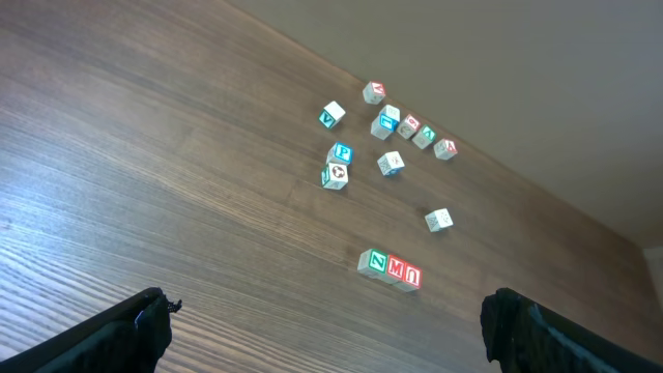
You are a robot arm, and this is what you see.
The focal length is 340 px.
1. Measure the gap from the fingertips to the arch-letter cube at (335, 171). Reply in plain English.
The gap from the gripper tips to the arch-letter cube at (335, 171) is around 42 centimetres.
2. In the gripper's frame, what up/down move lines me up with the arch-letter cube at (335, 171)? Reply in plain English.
The up/down offset of the arch-letter cube at (335, 171) from the tool axis, in the gripper's frame, is 13 centimetres down.
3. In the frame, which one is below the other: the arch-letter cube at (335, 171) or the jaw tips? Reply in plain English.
In the frame, the jaw tips are below the arch-letter cube at (335, 171).
